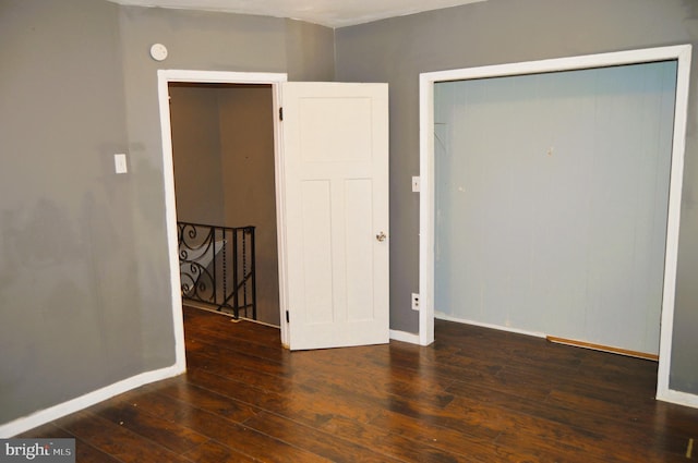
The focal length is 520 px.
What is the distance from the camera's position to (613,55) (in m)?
3.05

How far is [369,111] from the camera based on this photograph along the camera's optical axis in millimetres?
3826

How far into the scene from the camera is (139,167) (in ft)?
11.0

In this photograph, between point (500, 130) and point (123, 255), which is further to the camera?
point (500, 130)

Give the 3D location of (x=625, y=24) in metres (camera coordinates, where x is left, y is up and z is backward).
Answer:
(-1.60, 1.20, -3.00)

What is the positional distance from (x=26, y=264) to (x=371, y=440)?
6.91ft

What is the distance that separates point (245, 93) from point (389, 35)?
9.66 ft

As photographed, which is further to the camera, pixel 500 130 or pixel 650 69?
pixel 500 130

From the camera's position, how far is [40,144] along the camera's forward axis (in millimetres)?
2879

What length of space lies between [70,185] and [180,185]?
3.52 m

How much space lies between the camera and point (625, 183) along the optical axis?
3.69 meters

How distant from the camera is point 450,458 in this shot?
257 cm

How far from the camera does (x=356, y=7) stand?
358cm

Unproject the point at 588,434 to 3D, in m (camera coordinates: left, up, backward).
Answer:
(-1.27, -1.08, -2.77)

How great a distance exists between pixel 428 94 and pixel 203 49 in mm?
1600

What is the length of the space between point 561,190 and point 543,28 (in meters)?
1.25

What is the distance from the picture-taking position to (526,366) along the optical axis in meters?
3.64

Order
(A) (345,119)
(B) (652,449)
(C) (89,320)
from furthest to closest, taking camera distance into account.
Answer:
(A) (345,119) > (C) (89,320) > (B) (652,449)

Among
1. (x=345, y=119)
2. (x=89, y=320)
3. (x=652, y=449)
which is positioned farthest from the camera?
(x=345, y=119)

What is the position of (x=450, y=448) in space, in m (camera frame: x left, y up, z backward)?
(-0.52, -1.11, -2.65)

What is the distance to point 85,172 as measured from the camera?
3.10 meters

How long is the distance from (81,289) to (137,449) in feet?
3.36

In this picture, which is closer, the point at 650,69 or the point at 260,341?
the point at 650,69
